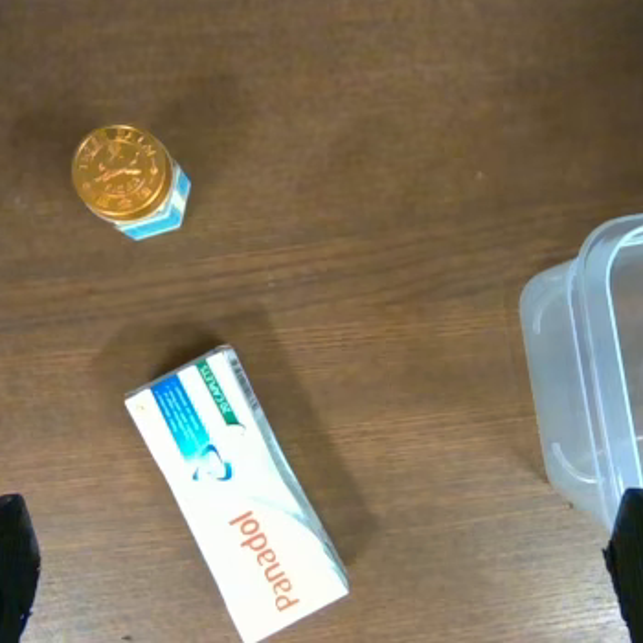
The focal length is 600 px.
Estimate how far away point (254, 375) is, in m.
0.289
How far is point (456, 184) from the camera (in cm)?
29.8
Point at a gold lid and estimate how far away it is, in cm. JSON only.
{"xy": [125, 175], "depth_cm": 24.2}
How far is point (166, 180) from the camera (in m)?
0.247
